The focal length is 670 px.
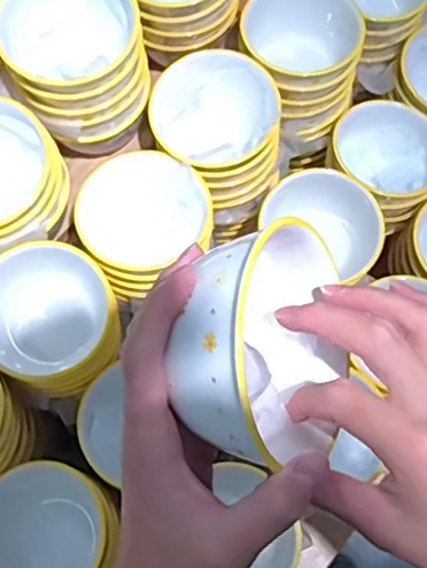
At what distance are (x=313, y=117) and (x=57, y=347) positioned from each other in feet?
1.129

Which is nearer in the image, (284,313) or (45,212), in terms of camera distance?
(284,313)

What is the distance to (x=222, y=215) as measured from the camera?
684mm

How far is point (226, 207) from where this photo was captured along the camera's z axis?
26.95 inches

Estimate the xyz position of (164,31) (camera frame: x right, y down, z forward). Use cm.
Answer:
(-4.5, -23.4, 61.3)

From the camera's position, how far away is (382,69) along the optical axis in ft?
2.496

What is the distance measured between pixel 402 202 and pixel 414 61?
18.3 cm

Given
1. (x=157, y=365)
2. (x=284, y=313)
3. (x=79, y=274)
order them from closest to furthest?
1. (x=157, y=365)
2. (x=284, y=313)
3. (x=79, y=274)

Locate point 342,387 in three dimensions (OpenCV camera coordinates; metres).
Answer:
(0.058, 0.047, 0.306)

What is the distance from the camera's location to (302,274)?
35.0 centimetres

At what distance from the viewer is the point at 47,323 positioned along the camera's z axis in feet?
2.003

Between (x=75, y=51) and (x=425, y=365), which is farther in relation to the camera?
(x=75, y=51)

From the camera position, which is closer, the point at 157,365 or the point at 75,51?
the point at 157,365

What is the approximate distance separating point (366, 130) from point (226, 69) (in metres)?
0.204

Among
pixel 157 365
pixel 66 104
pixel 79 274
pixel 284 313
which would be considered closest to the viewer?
pixel 157 365

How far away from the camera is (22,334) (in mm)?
605

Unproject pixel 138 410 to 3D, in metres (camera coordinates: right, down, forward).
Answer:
(-0.033, 0.055, 0.292)

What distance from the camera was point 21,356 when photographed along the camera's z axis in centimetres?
60.4

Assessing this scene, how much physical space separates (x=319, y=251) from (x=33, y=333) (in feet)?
1.149

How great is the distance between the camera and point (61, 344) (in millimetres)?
616

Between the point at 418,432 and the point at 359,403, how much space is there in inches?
1.08

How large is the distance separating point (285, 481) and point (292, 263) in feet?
0.374

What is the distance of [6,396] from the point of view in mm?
541
